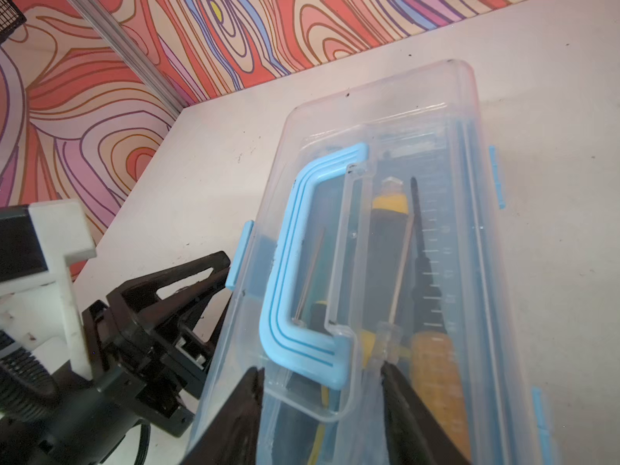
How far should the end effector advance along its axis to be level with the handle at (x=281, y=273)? Something like 6.0cm.
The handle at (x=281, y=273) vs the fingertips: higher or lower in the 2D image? In the 2D image, the handle at (x=281, y=273) appears higher than the fingertips.
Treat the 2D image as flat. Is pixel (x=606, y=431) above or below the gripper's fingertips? In the 2D image, pixel (x=606, y=431) is below the gripper's fingertips.
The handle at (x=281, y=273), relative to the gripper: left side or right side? The answer is left.
